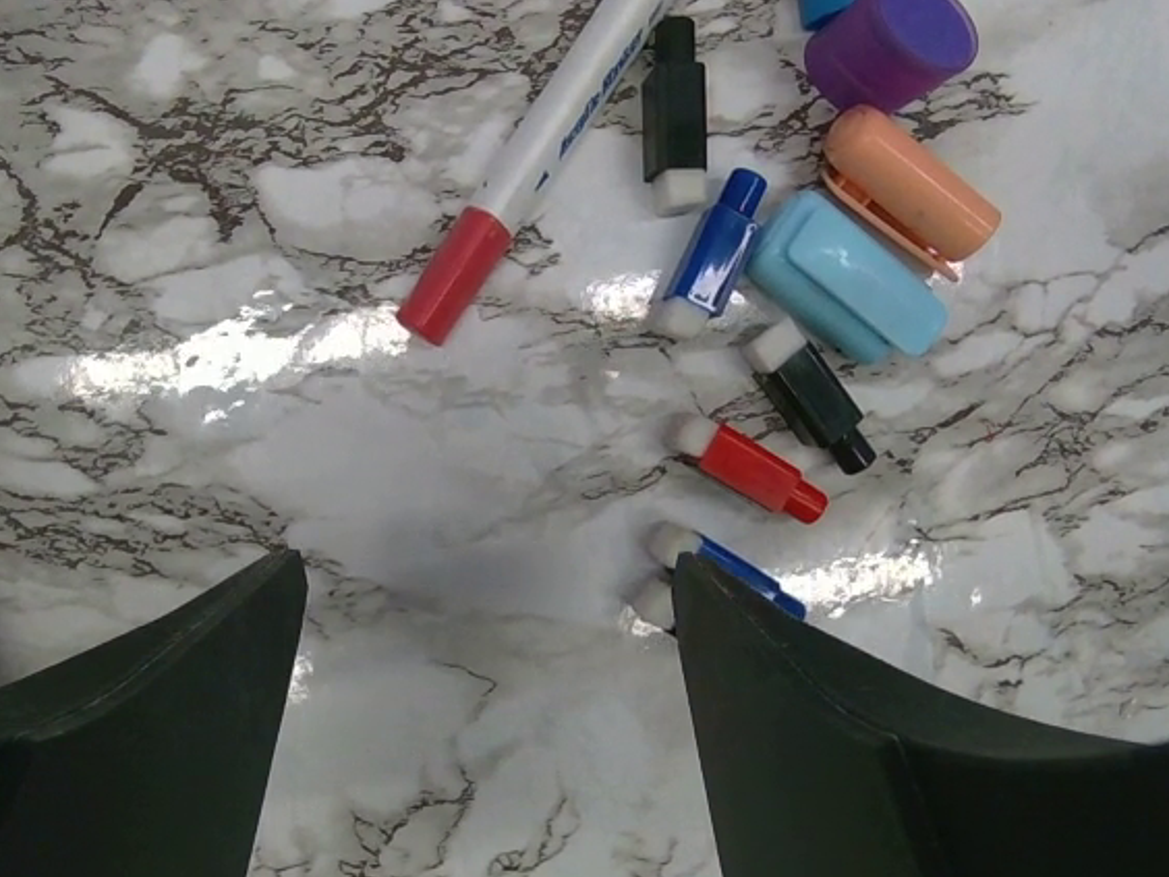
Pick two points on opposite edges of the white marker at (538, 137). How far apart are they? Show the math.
Actual size ≈ 1.2 cm
Endpoints: (521, 125), (567, 156)
Apparent size = √((567 − 521)² + (156 − 125)²) = 55 px
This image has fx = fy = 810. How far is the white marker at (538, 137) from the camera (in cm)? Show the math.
Depth = focal length × actual size ÷ apparent size = 810 × 1.2 ÷ 55 = 17.7 cm
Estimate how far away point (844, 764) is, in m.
0.073
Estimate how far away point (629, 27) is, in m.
0.175
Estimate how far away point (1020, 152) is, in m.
0.199
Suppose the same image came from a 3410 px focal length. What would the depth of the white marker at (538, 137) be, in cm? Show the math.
Depth = focal length × actual size ÷ apparent size = 3410 × 1.2 ÷ 55 = 74.4 cm
